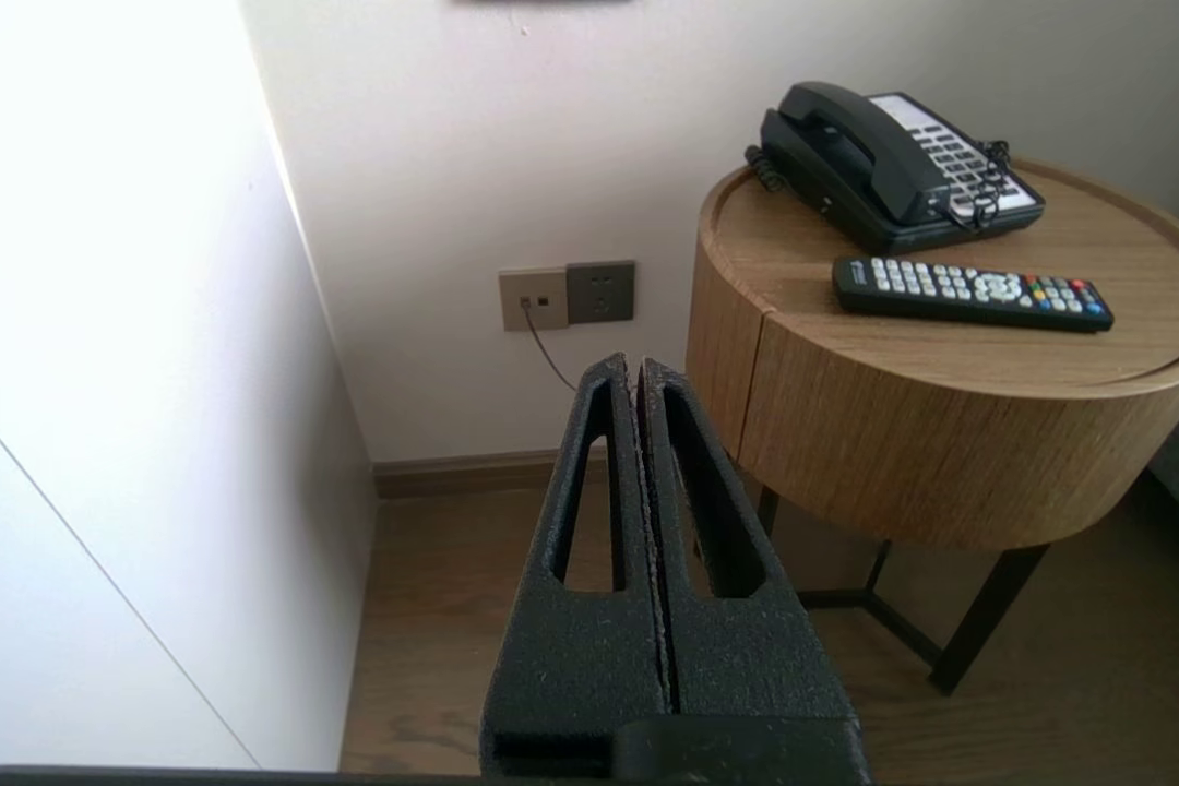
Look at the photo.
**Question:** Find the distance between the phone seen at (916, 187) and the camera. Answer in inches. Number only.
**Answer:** 20.8

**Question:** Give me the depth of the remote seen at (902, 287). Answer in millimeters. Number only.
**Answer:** 494

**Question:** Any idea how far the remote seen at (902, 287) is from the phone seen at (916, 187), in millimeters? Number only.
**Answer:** 92

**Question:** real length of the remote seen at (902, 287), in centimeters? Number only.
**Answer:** 18.4

